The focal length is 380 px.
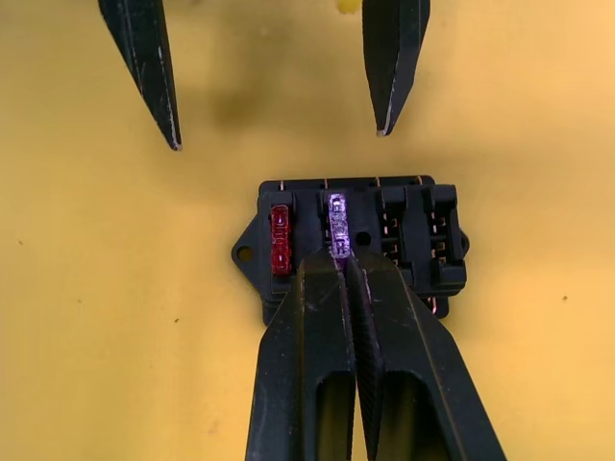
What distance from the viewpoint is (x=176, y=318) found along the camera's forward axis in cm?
12.7

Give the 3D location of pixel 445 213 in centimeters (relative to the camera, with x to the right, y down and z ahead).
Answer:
(4.5, -0.5, 12.1)

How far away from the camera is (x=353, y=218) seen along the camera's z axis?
120 millimetres

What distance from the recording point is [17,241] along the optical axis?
0.128 m

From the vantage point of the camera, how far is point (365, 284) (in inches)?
2.94

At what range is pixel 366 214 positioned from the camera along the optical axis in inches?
4.74

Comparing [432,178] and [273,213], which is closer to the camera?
[273,213]

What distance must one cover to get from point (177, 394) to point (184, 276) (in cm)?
3.9

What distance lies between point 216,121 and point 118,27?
51 mm

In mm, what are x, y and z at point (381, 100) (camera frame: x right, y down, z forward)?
(25, -45, 129)

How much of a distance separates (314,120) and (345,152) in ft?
0.062

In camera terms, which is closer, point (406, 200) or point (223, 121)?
point (406, 200)

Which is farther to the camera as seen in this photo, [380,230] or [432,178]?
[432,178]

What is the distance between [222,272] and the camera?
0.133m

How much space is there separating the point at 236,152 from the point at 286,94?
0.113 feet

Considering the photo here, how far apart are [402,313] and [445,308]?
7.1 centimetres

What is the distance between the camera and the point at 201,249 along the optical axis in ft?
0.442

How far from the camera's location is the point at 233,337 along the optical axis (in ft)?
0.418

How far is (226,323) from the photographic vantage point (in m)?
0.128

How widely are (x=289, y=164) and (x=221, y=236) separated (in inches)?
1.55

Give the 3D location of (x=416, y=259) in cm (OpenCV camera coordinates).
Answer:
(3.3, 1.0, 11.5)
